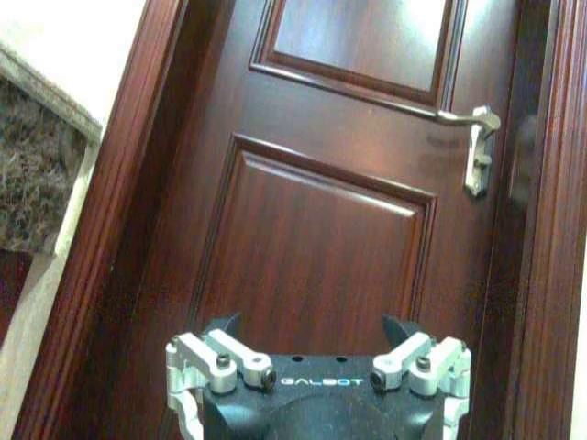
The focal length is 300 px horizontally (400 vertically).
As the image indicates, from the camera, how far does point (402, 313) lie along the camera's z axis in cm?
57.6

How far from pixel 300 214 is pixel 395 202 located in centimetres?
19.7

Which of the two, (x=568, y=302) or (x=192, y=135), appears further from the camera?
(x=192, y=135)

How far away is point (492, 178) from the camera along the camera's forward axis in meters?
0.597

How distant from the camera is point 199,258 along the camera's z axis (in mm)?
627

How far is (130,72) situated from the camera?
0.587 meters

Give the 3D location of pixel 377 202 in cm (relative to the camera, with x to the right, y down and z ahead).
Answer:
(16.3, -3.4, 61.6)

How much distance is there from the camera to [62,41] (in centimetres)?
59.3

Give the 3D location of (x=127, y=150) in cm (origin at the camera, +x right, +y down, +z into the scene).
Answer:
(-32.1, -10.4, 56.0)

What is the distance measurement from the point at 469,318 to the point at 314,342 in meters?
0.294

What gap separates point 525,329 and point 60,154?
0.790m

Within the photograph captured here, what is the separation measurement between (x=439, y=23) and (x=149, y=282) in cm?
76.3

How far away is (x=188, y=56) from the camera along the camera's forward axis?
2.147 ft

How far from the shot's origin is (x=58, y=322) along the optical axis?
515mm

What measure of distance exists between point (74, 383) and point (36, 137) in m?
0.313

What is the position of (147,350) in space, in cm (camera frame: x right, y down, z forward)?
(-30.7, 19.3, 60.4)

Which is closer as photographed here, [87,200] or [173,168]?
[87,200]

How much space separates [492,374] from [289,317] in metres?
0.361

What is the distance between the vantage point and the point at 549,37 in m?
0.540

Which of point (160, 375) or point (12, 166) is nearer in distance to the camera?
point (12, 166)

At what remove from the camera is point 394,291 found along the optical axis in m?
0.584
